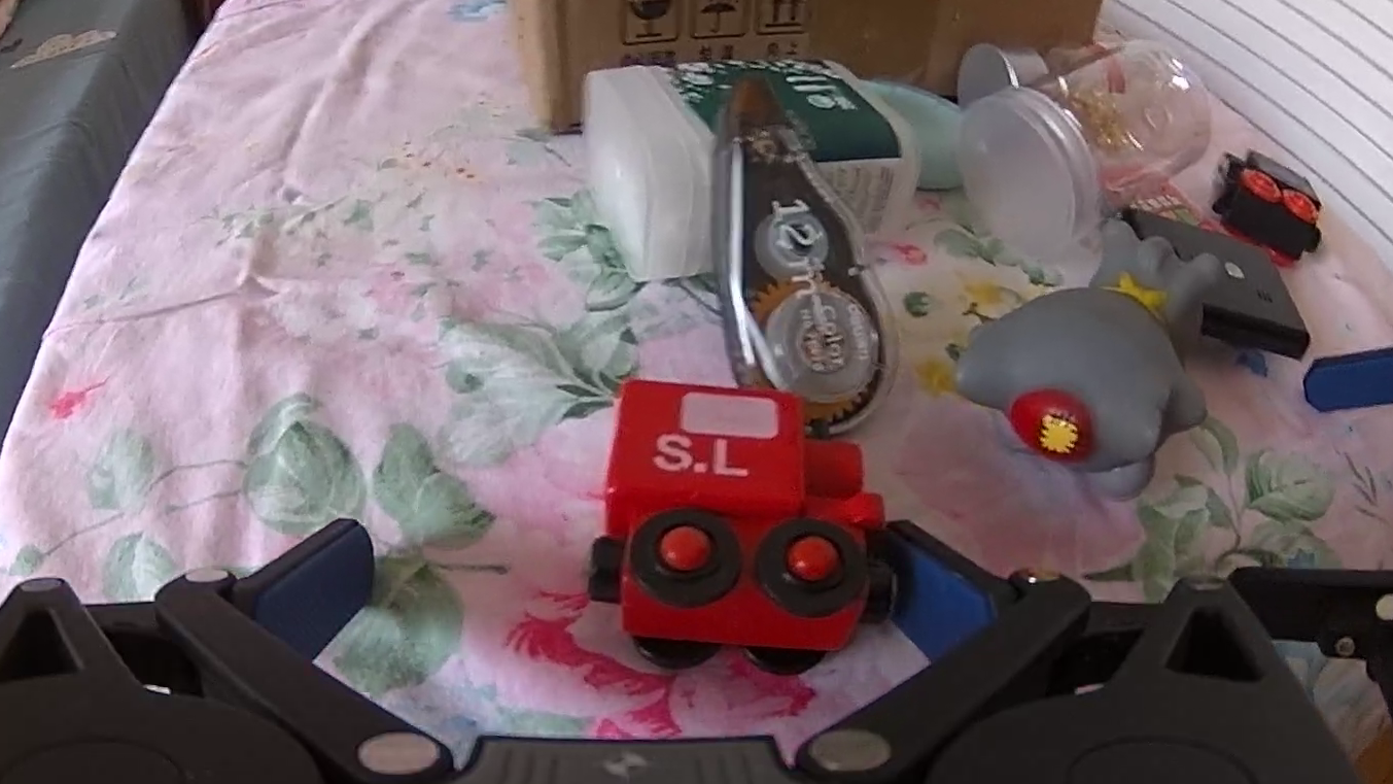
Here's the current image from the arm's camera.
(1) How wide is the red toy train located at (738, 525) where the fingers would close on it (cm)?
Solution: 4.5 centimetres
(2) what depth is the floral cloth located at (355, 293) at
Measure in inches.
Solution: 8.2 inches
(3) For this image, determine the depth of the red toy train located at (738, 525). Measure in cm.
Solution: 12.5 centimetres
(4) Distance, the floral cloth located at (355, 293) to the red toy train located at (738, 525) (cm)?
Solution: 13.4 centimetres
